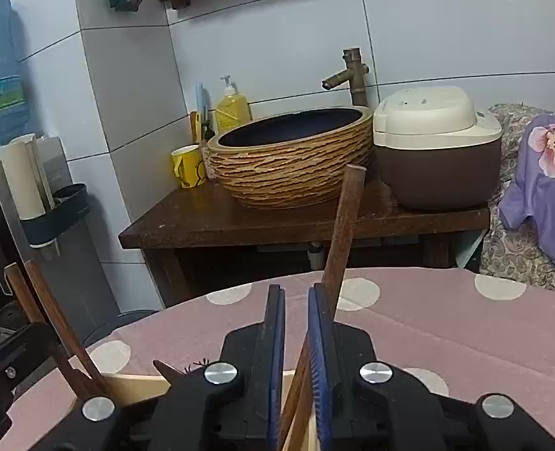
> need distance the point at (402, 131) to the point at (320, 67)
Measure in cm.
About 53.1 centimeters, straight-line.
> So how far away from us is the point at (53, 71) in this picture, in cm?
About 80.9 centimeters.
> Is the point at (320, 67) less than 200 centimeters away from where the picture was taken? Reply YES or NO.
YES
